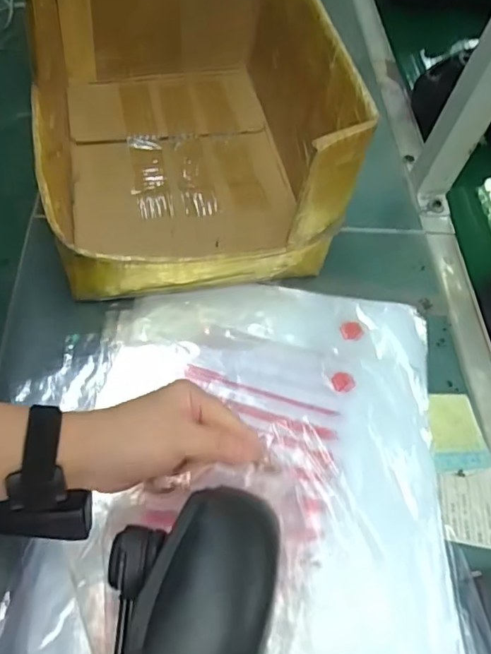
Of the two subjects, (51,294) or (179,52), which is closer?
(51,294)

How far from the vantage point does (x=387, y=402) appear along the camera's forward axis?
0.591 m

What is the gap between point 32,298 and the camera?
1.989 ft

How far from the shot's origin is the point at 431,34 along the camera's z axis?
0.995 meters

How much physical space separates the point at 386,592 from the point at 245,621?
0.224 meters

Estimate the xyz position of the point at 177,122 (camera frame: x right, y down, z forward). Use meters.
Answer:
(-0.103, -0.312, 0.801)

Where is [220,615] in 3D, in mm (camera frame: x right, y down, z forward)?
(-15, 157, 325)

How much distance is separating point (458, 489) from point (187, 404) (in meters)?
0.309

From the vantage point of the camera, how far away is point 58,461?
360 millimetres

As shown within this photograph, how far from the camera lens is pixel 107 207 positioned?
2.263 feet

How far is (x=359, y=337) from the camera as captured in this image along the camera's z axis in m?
0.626

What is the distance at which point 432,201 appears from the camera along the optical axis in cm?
73.6

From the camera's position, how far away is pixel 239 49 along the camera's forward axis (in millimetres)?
787

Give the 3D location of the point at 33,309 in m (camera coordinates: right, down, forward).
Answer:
(-0.238, -0.020, 0.600)

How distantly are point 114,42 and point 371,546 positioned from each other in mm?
711

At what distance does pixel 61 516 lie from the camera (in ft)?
1.314

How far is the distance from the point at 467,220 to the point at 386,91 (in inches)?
10.78

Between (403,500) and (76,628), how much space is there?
0.995 feet

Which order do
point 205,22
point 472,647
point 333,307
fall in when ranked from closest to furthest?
1. point 472,647
2. point 333,307
3. point 205,22

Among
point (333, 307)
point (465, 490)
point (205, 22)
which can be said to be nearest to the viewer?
point (465, 490)

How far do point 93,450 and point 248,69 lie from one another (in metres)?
0.675

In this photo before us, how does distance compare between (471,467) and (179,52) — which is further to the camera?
(179,52)
